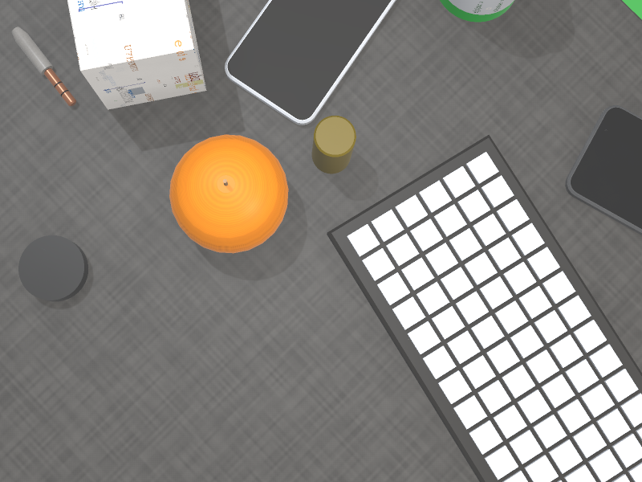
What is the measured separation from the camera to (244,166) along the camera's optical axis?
0.618m

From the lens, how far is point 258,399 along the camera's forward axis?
669 millimetres

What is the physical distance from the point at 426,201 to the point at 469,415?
14.4cm

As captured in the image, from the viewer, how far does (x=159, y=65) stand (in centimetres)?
61.9

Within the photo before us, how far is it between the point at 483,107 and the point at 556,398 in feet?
0.674

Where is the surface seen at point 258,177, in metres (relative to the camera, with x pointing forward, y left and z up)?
(0.620, 0.039, 0.040)

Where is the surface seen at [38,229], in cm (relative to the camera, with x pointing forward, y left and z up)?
(67.8, 19.1, 0.8)

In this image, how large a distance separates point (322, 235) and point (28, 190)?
203 mm

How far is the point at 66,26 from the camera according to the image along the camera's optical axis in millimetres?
697

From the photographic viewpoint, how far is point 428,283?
2.192 feet

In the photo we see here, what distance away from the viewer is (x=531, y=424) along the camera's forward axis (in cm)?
65.9

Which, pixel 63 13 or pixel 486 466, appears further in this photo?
pixel 63 13

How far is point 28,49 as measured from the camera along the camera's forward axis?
684 mm

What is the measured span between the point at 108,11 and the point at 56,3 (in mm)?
115

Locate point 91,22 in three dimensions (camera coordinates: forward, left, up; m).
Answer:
(0.602, 0.138, 0.132)

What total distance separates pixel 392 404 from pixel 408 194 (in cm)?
14.1

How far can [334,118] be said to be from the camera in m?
0.635

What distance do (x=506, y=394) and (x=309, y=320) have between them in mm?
140

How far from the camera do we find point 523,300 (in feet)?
2.184
